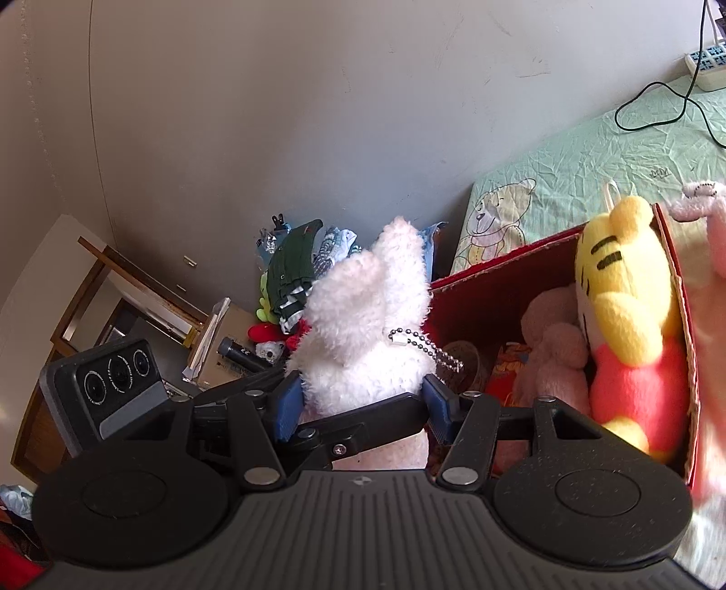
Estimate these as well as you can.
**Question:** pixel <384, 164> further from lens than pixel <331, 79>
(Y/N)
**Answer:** Y

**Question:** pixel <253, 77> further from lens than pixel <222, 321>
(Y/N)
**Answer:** N

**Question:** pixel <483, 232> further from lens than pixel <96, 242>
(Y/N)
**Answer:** N

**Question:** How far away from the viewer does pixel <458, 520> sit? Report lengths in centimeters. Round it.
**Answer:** 4 cm

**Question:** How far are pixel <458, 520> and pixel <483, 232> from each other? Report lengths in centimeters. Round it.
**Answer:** 57 cm

